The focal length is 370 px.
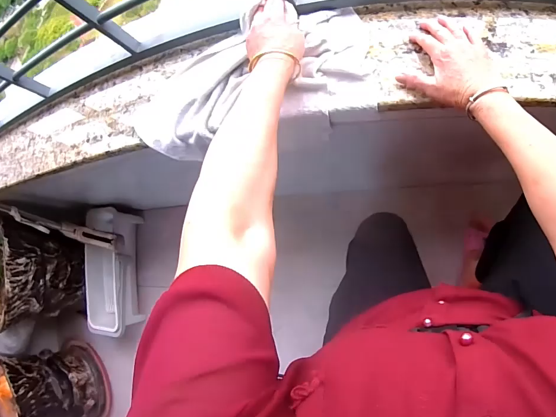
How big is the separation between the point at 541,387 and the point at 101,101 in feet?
2.523

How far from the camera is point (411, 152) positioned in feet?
3.017

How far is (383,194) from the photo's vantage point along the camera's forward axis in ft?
3.286

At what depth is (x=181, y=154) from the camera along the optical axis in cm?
58.1

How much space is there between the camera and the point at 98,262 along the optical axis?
123.8 cm

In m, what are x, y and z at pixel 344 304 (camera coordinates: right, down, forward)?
(0.114, 0.168, 0.619)

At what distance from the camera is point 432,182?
95.3 cm

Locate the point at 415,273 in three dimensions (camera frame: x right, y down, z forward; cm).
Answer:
(24.8, 11.8, 62.6)

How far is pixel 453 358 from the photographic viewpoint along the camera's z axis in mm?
201

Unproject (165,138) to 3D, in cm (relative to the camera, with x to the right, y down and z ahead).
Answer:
(-18.4, -11.2, 56.4)

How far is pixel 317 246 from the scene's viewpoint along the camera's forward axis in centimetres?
108.8

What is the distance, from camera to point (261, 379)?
0.198 meters

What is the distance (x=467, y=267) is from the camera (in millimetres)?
854
